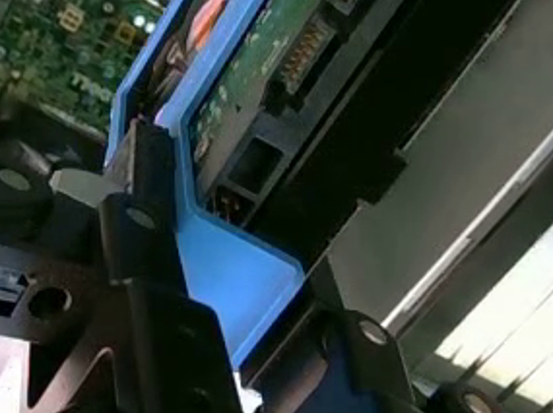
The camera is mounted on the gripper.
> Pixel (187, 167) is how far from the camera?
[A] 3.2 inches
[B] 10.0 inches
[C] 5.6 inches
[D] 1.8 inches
C
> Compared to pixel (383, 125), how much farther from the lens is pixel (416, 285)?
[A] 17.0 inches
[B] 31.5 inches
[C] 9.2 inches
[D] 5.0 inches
C
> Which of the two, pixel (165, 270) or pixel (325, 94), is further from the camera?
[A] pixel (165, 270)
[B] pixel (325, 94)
B
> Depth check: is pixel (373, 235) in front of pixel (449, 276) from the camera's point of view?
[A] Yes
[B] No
B
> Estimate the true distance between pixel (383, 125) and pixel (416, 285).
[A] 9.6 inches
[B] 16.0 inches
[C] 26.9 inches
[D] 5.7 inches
A
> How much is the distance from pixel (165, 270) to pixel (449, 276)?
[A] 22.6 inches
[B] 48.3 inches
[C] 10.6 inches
C
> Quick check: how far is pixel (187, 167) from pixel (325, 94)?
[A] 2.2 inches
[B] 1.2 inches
B
